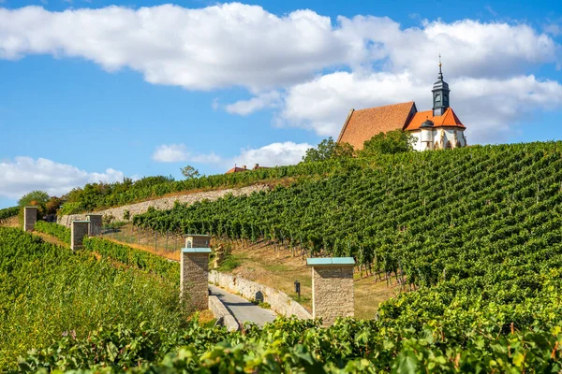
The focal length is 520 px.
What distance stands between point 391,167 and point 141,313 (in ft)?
109

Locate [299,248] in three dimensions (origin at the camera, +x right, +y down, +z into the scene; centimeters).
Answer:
(103, 345, 2919)

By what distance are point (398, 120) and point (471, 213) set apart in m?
40.3

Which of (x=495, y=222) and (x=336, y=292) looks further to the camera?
(x=495, y=222)

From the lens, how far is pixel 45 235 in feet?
137

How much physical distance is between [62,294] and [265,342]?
762cm

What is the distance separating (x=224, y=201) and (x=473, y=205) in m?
21.7

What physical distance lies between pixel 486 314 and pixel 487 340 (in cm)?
337

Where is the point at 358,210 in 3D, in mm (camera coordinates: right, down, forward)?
(4798, 1483, 32219)

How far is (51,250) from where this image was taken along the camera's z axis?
27.6 metres

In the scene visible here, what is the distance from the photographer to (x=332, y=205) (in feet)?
115

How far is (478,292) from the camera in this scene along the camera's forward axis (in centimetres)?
1565

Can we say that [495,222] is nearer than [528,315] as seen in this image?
No

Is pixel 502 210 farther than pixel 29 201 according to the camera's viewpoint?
No

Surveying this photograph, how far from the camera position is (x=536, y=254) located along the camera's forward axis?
2020 cm

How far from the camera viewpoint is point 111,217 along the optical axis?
160ft

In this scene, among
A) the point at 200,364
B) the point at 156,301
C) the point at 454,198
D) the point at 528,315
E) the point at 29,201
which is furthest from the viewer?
the point at 29,201

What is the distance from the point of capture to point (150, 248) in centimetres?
3341

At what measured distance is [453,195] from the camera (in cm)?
3098

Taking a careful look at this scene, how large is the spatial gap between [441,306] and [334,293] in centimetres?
284

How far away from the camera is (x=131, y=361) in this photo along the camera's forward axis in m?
6.23

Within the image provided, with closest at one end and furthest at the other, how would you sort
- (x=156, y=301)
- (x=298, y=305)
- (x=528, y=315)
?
(x=528, y=315), (x=156, y=301), (x=298, y=305)

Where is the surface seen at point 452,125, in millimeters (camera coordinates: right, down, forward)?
(21128, -7542, 63781)
